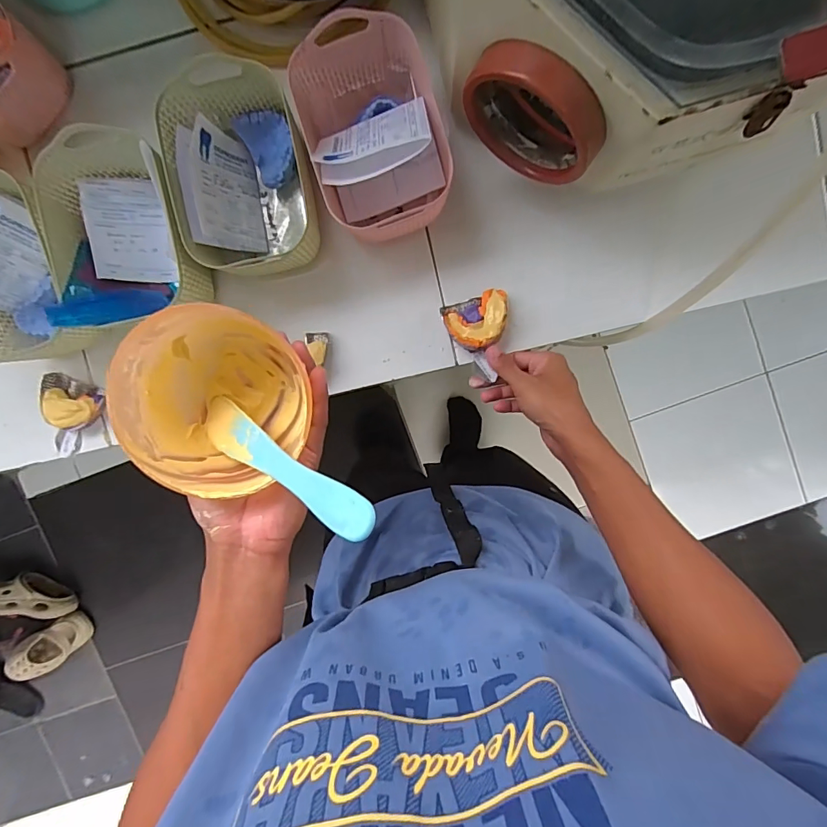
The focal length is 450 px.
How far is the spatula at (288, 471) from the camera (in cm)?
28.8
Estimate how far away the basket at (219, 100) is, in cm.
44.1
